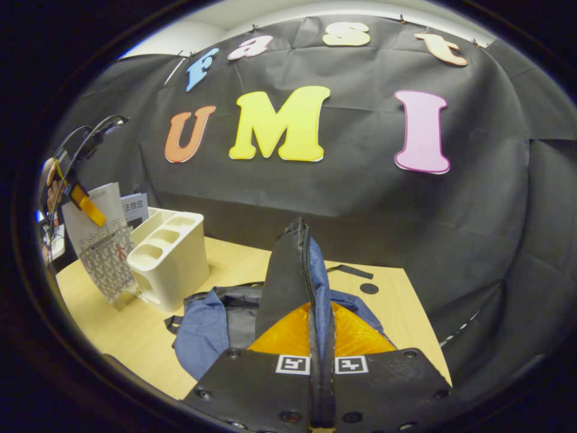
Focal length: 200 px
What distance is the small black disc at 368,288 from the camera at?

Around 49.5 cm.

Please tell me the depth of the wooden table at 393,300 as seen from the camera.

Around 42.5 cm.

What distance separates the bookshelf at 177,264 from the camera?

Around 36.2 cm.

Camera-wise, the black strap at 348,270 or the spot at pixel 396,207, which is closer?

The spot at pixel 396,207.

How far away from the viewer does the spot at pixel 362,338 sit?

Around 8.0 cm.

